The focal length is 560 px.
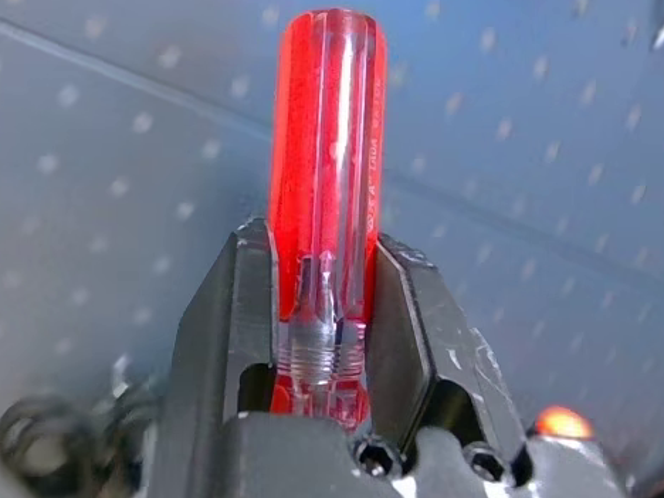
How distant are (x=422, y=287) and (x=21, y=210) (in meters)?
0.151

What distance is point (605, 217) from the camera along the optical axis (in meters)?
0.246

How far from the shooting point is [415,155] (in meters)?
0.215

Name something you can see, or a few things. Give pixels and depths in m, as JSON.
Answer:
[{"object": "screwdriver", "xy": [325, 142], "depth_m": 0.115}]

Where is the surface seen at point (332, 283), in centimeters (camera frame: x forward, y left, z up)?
(11.3, 0.0, -0.7)

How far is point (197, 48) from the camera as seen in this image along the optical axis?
18.0cm

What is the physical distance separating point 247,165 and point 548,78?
0.120 metres

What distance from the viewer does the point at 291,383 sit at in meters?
0.111

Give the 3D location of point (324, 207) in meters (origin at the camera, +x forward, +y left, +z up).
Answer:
(0.114, 0.002, 0.008)

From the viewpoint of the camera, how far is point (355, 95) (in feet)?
0.384

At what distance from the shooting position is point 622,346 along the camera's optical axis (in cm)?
28.0

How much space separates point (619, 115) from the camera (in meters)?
0.229

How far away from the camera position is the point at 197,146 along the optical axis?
191mm

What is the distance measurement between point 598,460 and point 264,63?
157mm

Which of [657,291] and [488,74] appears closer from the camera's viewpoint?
[488,74]

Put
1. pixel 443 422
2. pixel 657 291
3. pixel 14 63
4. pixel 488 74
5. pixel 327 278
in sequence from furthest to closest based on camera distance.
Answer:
pixel 657 291 > pixel 488 74 > pixel 14 63 > pixel 327 278 > pixel 443 422

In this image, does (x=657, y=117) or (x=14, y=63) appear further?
(x=657, y=117)

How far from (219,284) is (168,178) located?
0.351ft
